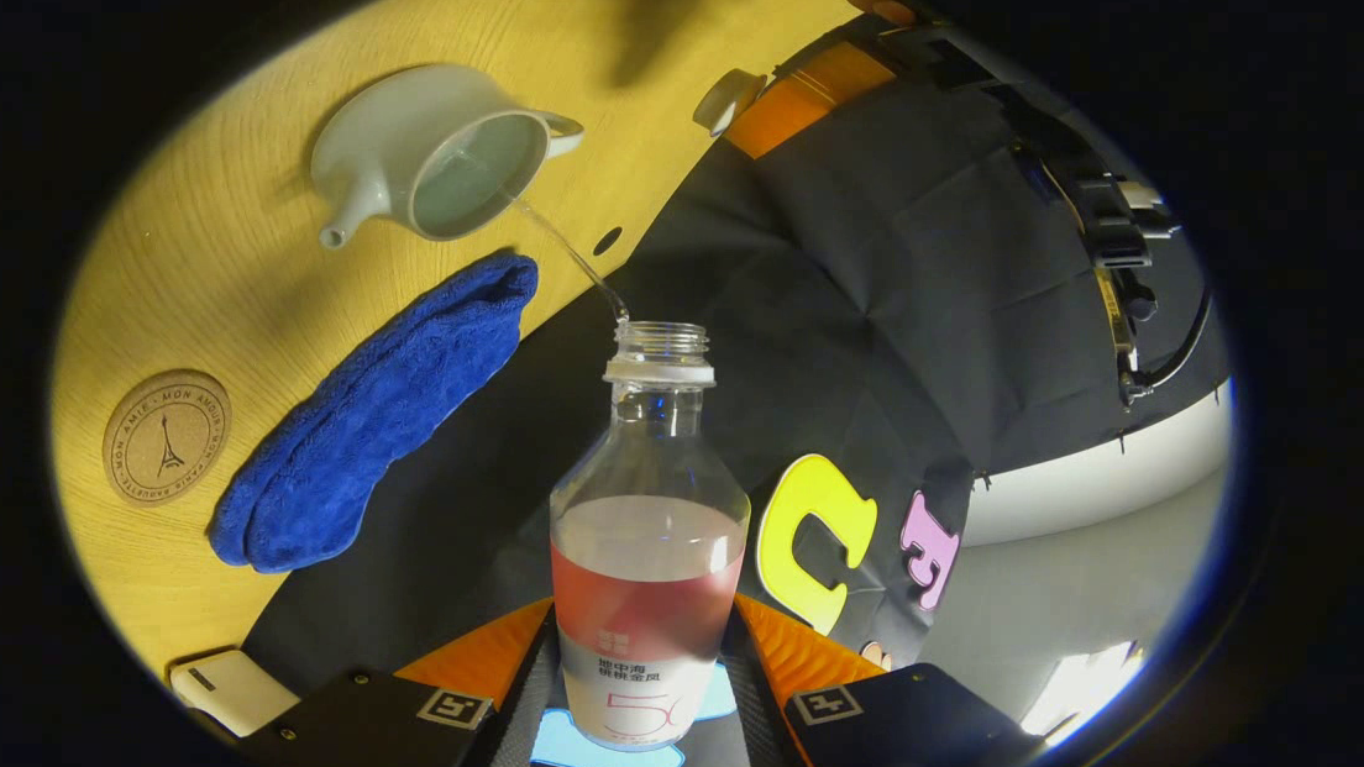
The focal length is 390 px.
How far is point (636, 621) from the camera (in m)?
0.084
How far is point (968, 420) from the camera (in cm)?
53.6
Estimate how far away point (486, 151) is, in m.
0.111
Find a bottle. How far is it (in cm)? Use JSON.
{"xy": [649, 511], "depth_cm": 8.7}
